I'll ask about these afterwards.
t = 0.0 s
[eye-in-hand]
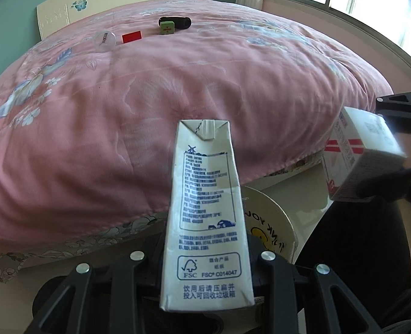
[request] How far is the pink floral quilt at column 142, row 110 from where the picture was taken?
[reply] approx. 17.9cm
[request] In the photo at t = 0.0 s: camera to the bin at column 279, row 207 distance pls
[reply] approx. 36.9cm
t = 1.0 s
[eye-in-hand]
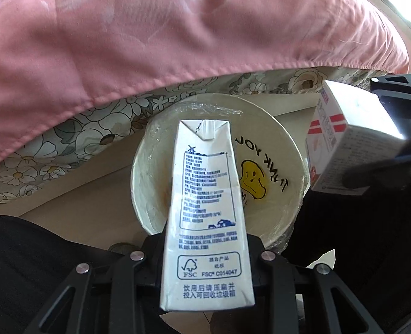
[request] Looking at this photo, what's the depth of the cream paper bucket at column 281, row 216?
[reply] approx. 24.5cm
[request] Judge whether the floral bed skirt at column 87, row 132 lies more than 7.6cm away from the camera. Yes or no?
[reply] yes
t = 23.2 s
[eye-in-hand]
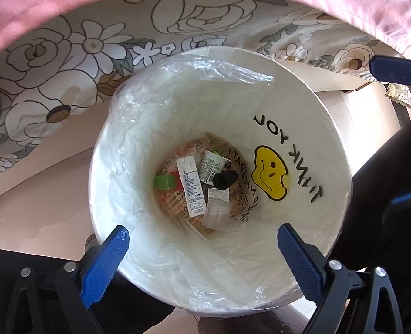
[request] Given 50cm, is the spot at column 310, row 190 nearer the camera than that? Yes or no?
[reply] yes
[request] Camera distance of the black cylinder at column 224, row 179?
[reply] approx. 37.8cm
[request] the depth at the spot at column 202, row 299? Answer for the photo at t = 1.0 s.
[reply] approx. 5.9cm
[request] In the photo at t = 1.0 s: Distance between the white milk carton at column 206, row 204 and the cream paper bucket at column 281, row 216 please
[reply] approx. 19.7cm
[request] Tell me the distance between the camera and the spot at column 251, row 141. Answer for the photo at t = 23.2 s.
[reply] approx. 32.5cm
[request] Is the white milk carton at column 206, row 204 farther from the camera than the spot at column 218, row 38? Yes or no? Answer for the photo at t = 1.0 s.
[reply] no
